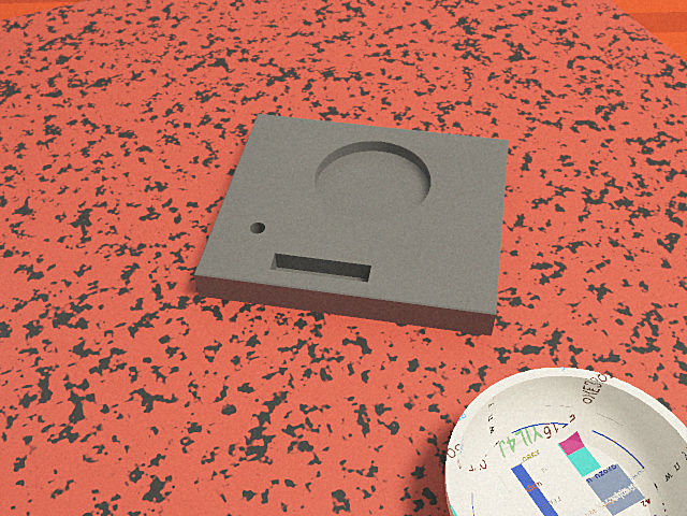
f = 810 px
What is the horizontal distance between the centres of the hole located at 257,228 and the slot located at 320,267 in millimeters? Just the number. 30
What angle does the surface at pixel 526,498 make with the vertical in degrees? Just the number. 90
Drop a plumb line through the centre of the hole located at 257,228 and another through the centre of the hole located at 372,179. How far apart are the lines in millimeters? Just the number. 49
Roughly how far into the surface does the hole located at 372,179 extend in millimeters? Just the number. 5
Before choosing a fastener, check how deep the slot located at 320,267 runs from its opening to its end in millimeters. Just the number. 8
